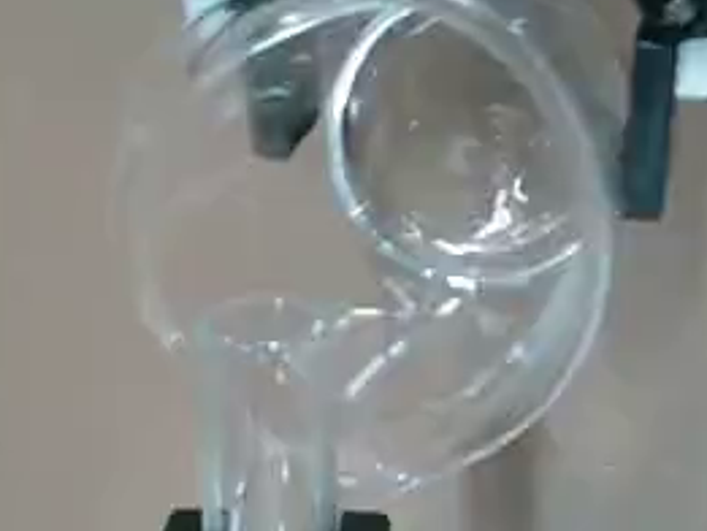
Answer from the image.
the spot at pixel (342, 166) depth	23.5 cm
the spot at pixel (608, 502) depth beyond the test tube seen at (269, 486)	10.7 cm
farthest of the spot at pixel (326, 33) and the spot at pixel (245, 321)	The spot at pixel (326, 33)
the spot at pixel (461, 153) depth from viewpoint	24.2 cm
farther of the spot at pixel (212, 413) and the spot at pixel (407, 429)	The spot at pixel (407, 429)
true distance the spot at pixel (407, 429) to the test tube seen at (269, 486)	4.7 cm
